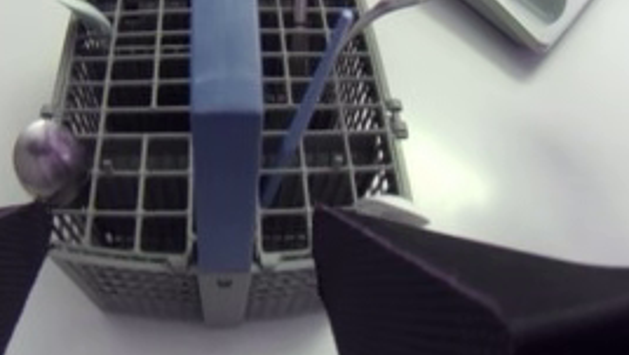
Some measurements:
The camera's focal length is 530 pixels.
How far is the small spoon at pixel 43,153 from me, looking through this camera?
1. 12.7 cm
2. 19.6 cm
2. 19.6 cm
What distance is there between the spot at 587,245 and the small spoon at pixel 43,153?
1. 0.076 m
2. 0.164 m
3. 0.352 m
3. 0.352 m
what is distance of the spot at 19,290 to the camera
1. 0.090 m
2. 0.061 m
1. 0.090 m
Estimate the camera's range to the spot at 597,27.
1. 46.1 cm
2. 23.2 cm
1. 46.1 cm
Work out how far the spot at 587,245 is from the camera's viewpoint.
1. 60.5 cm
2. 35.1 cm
2. 35.1 cm
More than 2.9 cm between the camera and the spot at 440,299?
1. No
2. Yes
2. Yes
